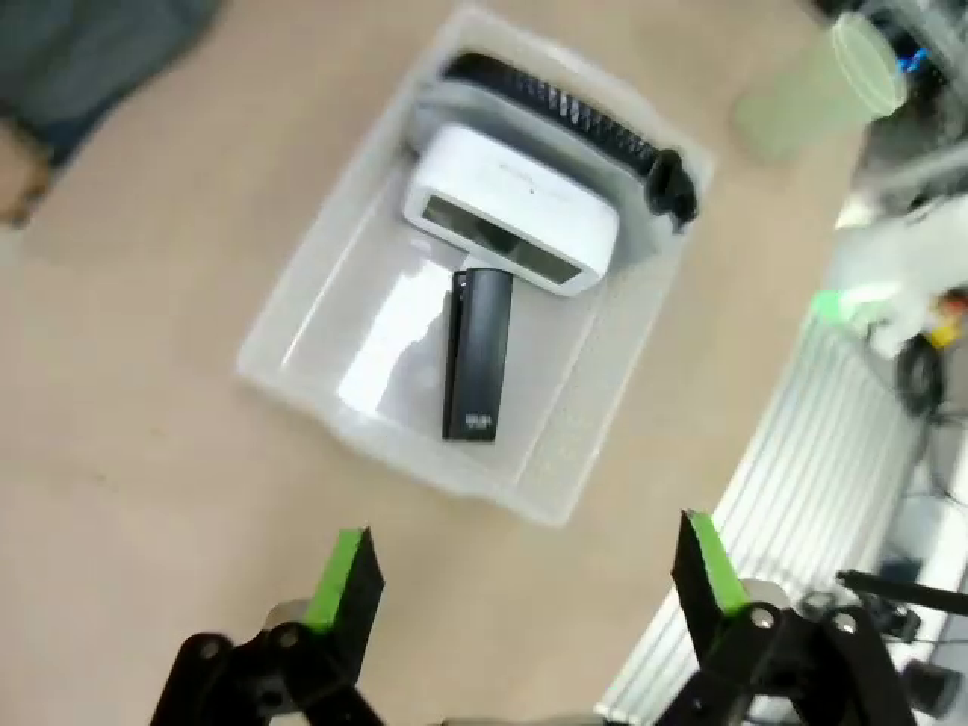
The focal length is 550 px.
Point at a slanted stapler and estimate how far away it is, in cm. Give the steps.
Location: (477, 356)
Endpoints: (467, 440), (484, 268)
Apparent span = √((484 − 467)² + (440 − 268)²) = 173 px
True span ≈ 11.3 cm
Depth = focal length × true span / apparent span = 550 × 11.3 / 173 = 35.9 cm
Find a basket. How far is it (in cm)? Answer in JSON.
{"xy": [378, 341], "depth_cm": 37.1}
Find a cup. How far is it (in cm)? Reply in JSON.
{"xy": [826, 82], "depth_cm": 32.0}
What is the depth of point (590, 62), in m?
0.423
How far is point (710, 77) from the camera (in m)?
0.457
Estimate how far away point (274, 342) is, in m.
0.316
